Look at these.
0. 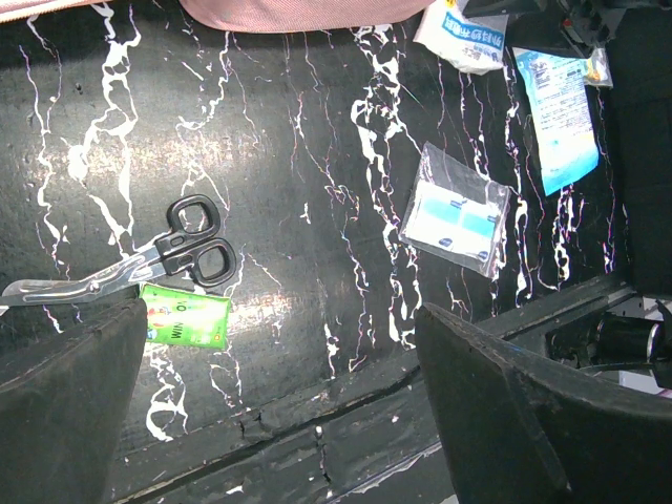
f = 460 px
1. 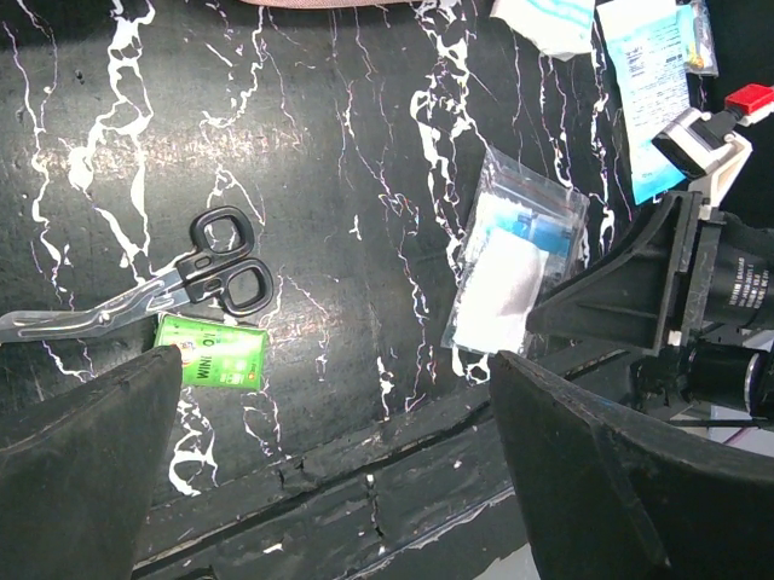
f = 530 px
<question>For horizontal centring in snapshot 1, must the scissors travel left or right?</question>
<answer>right</answer>
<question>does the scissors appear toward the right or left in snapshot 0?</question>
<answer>left</answer>
